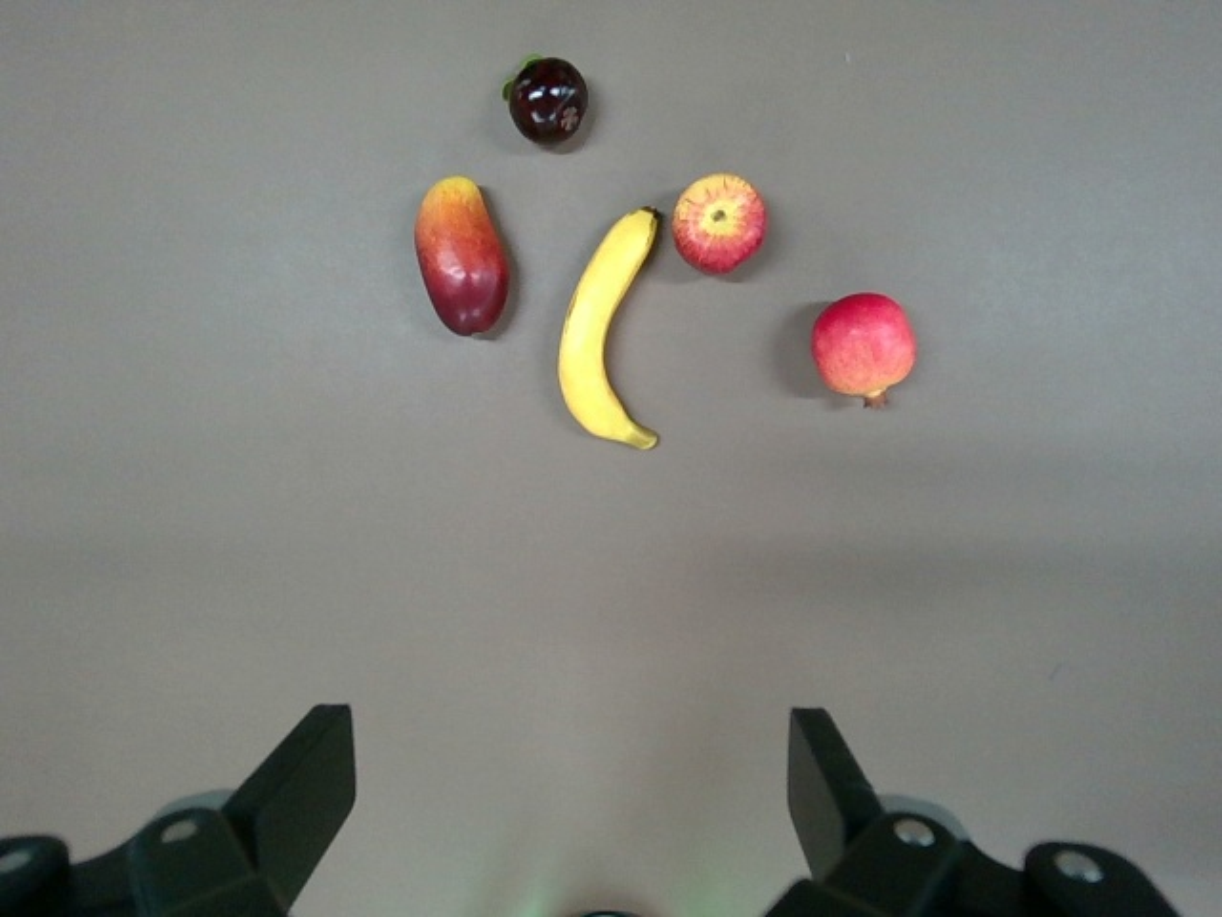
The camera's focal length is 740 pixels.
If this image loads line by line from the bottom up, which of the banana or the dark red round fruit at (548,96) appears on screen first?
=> the banana
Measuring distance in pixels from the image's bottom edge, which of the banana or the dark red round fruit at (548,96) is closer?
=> the banana
